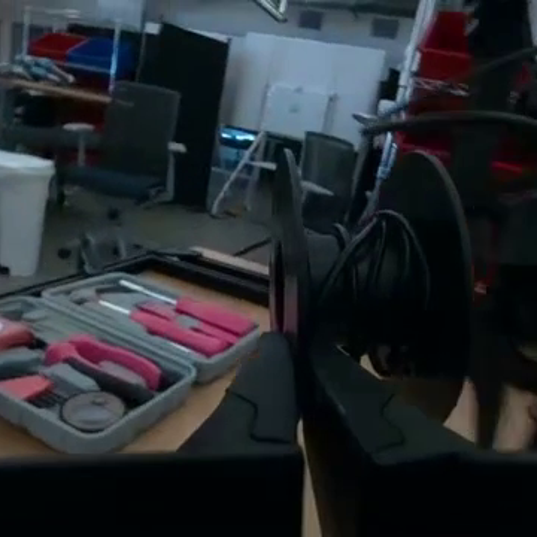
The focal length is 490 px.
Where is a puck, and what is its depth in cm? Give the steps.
Pixel: (91, 410)
Edge pixels: (61, 412), (124, 412)
Size in the image = 124 - 61 = 63 px
Physical size ~ 4.0 cm
Distance = focal length * physical size / size in the image = 490 * 4.0 / 63 = 31.1 cm
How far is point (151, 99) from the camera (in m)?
2.988
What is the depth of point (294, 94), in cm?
404.0
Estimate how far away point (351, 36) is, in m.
4.328
